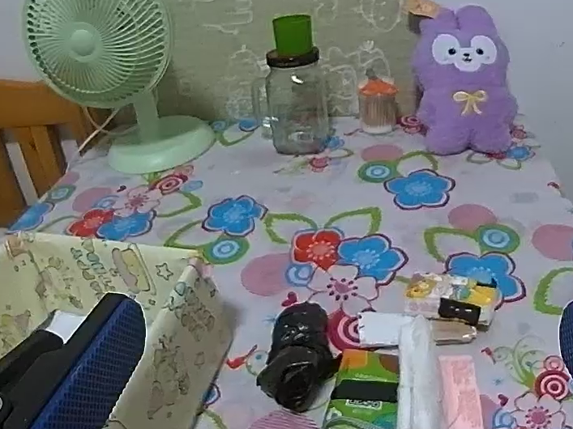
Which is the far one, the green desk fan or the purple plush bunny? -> The purple plush bunny.
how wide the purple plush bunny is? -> 123 mm.
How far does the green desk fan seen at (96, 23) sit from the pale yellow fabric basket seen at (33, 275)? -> 314 mm.
